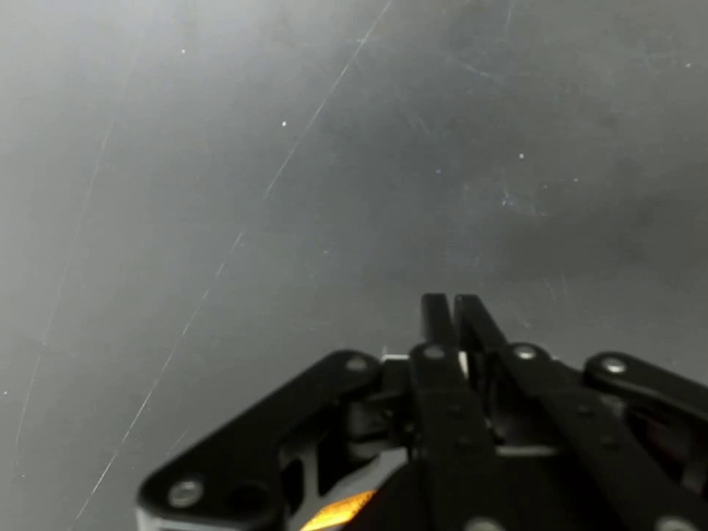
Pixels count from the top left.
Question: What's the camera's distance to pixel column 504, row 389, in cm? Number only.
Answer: 12.5

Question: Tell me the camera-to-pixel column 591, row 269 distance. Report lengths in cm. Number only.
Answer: 21.6

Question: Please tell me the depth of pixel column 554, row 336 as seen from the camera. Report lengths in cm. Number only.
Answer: 23.3

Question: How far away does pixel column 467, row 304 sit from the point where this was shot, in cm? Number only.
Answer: 15.9

